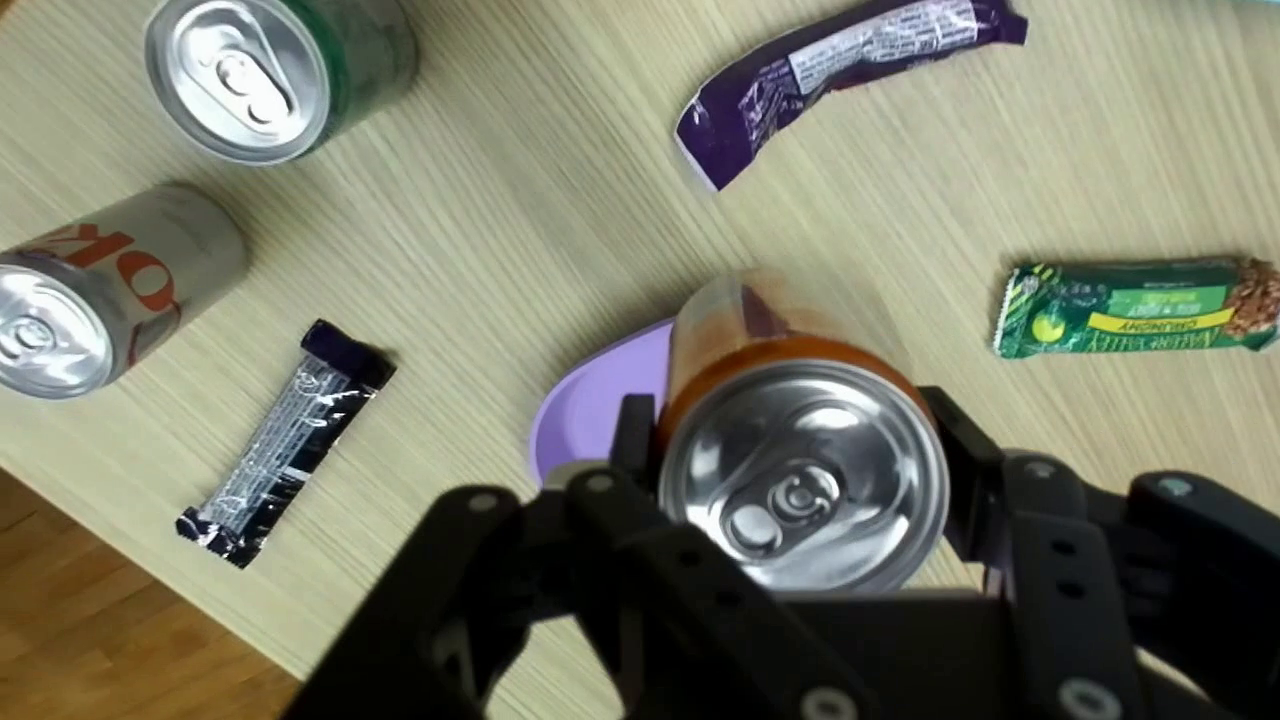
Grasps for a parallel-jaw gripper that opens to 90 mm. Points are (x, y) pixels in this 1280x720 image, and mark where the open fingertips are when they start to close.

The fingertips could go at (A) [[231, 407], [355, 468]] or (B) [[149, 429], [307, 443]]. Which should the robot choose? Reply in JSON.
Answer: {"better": "A", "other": "finger_hits_object"}

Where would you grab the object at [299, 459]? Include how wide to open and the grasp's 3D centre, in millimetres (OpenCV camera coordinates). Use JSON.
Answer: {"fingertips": [[240, 418], [336, 473]], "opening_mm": 57, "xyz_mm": [-196, 52, 399]}

